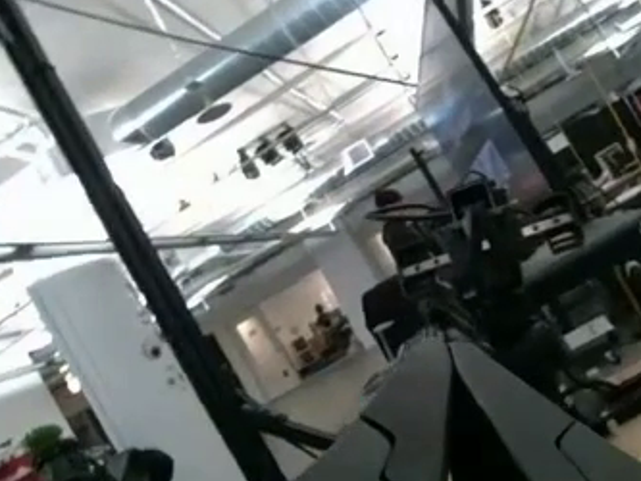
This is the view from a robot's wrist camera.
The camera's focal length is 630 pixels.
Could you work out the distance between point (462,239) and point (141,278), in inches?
approx. 17.7in

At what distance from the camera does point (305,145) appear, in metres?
approx. 5.017m

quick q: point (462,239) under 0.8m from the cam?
yes

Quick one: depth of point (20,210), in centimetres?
approx. 422.0cm

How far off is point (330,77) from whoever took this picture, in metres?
approx. 4.795m

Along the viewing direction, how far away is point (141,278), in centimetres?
approx. 84.5cm

